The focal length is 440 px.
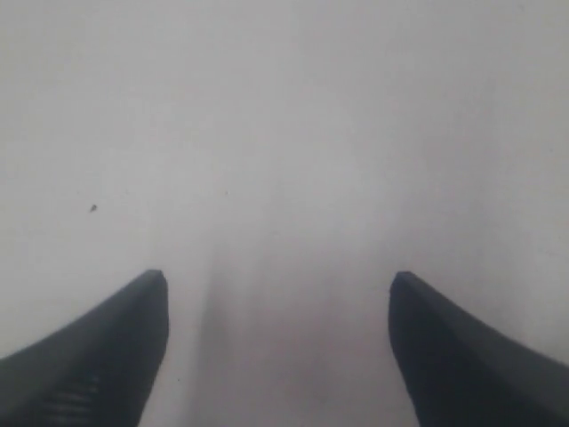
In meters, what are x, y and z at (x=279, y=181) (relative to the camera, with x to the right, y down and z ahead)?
(-0.001, -0.005, 0.169)

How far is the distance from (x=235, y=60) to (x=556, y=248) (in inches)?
5.41

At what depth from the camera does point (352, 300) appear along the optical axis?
0.157 metres

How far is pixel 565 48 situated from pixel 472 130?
44mm

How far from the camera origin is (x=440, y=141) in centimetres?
16.1

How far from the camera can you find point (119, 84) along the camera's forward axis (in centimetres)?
18.7

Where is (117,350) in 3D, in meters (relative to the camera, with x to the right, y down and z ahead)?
(-0.032, 0.031, 0.086)

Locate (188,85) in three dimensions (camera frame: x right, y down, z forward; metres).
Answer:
(-0.039, -0.045, 0.182)

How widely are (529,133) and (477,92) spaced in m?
0.023

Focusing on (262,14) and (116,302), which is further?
(262,14)

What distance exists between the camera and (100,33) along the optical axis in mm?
193

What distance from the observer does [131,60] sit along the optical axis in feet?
0.619

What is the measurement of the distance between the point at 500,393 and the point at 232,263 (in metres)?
0.114

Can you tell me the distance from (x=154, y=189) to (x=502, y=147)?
13.2 centimetres

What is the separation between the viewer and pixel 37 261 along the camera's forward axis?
0.587 feet

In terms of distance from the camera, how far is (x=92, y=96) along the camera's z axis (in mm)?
188

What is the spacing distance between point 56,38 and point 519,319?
0.217 meters

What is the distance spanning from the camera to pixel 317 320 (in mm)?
158

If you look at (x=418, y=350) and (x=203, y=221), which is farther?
(x=203, y=221)

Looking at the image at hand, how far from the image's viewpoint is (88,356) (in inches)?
2.89

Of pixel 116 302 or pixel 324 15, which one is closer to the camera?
pixel 116 302
